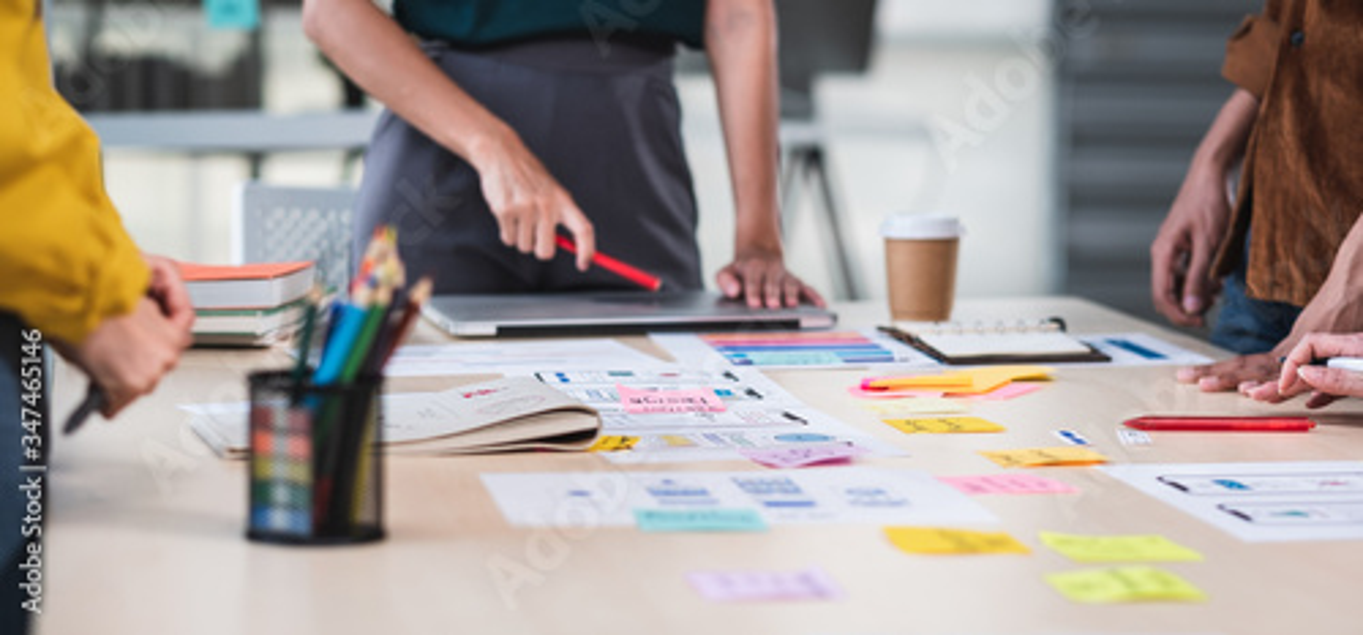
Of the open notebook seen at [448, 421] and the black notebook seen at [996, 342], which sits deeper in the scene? black notebook
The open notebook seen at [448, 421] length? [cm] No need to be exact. 26
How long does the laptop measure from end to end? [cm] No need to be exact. 36
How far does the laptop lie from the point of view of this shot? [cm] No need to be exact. 212
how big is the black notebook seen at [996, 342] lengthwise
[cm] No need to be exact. 19
